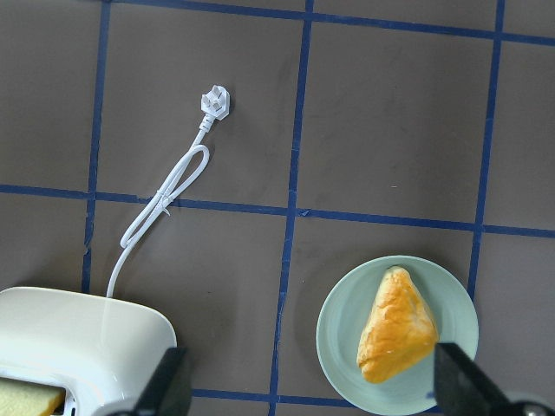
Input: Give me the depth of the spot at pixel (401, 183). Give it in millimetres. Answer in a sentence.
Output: Looking through the camera, the spot at pixel (401, 183) is about 502 millimetres away.
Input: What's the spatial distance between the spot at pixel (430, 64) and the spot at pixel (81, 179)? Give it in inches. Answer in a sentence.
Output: The direct distance between the spot at pixel (430, 64) and the spot at pixel (81, 179) works out to 17.8 inches.
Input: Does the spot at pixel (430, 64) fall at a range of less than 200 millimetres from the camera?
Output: no
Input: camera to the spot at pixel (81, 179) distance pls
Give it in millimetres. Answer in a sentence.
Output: The estimated depth of the spot at pixel (81, 179) from the camera is 491 millimetres.
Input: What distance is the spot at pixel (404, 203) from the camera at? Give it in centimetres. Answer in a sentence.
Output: From the viewpoint of this photo, the spot at pixel (404, 203) is 50.3 centimetres away.
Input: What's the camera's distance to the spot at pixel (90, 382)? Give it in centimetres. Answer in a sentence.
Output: From the viewpoint of this photo, the spot at pixel (90, 382) is 34.2 centimetres away.
